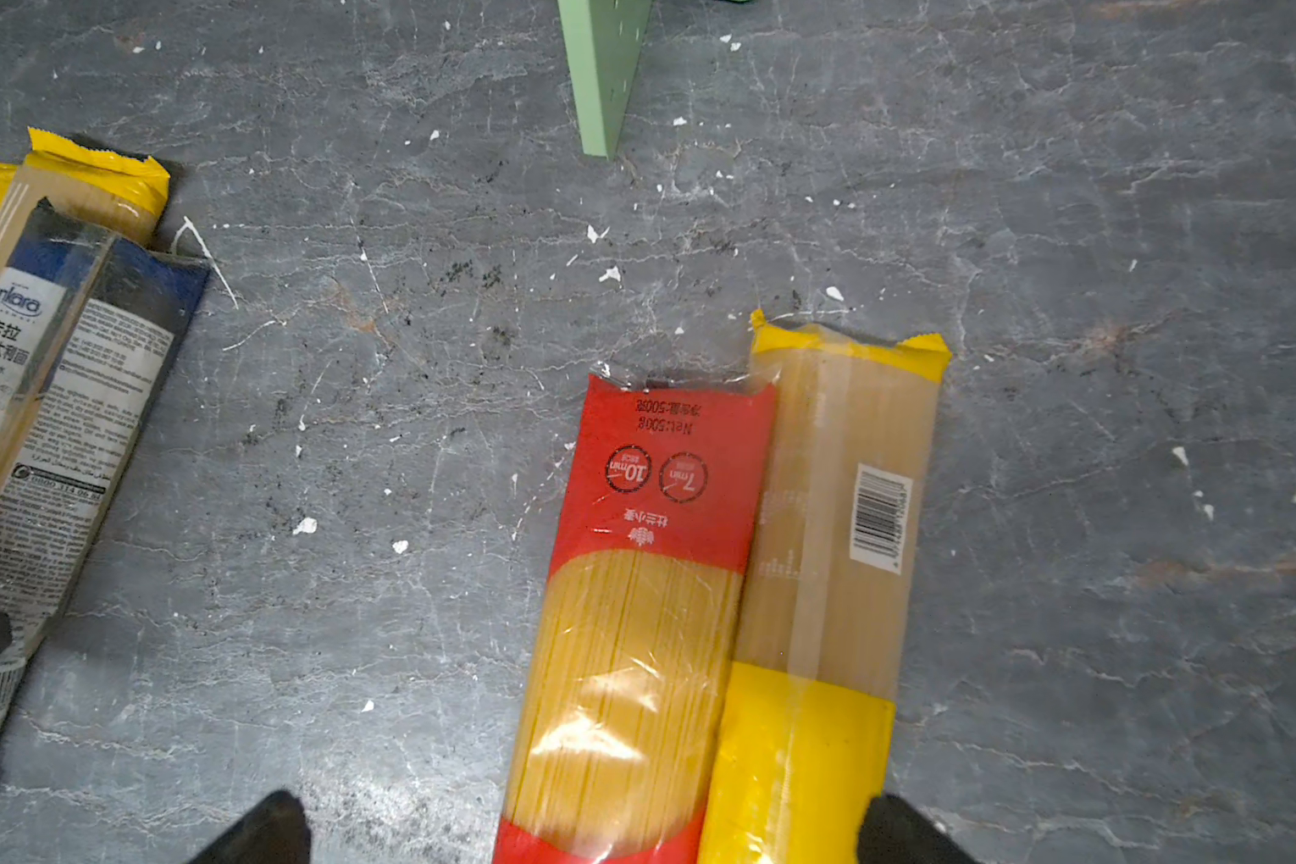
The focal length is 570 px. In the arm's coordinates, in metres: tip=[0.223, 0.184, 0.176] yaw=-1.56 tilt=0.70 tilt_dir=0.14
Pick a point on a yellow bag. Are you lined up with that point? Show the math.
Yellow bag: at (811, 689)
Going straight down, the gripper lands at: (633, 712)
Offset right in the picture ≈ 0.067 m
Offset up in the picture ≈ 0.009 m
Picture right, in the arm's axes = (cos(yaw), sin(yaw)) = (cos(-1.56), sin(-1.56)) = (0.011, -1.000)
Picture up, in the arm's axes = (-sin(yaw), cos(yaw)) = (1.000, 0.011)
Move = offset right × picture right + offset up × picture up = 0.067 × (0.011, -1.000) + 0.009 × (1.000, 0.011) = (0.010, -0.067) m
Goal = tip + move = (0.223, 0.184) + (0.010, -0.067) = (0.233, 0.117) m
Length of the move = √(0.010² + (-0.067)²) = 0.068 m
Lined up (within 0.02 m)? 0.068 ≥ 0.02, so no
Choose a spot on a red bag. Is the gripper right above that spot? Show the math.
Red bag: at (635, 655)
Going straight down, the gripper lands at: (633, 712)
Offset right in the picture ≈ 0.001 m
Offset up in the picture ≈ 0.020 m
Picture right, in the arm's axes = (cos(yaw), sin(yaw)) = (cos(-1.56), sin(-1.56)) = (0.011, -1.000)
Picture up, in the arm's axes = (-sin(yaw), cos(yaw)) = (1.000, 0.011)
Move = offset right × picture right + offset up × picture up = 0.001 × (0.011, -1.000) + 0.020 × (1.000, 0.011) = (0.020, -0.001) m
Goal = tip + move = (0.223, 0.184) + (0.020, -0.001) = (0.243, 0.183) m
Length of the move = √(0.020² + (-0.001)²) = 0.02002 m
Lined up (within 0.02 m)? 0.02002 ≥ 0.02, so no
